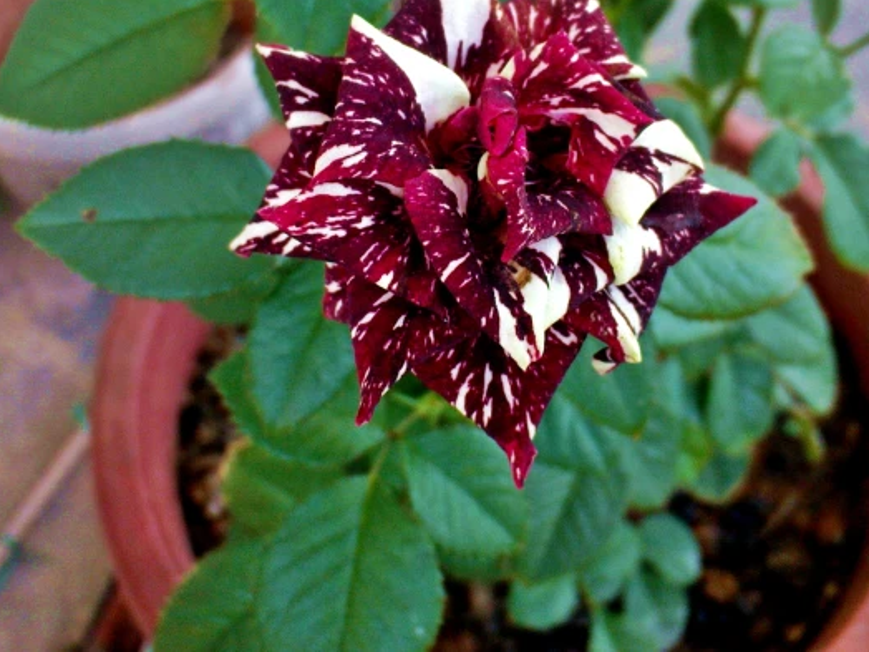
The striped rose flower is approximately 8.1 cm in width.
Relative to the camera, the striped rose flower sits at a depth of 24.9 cm.
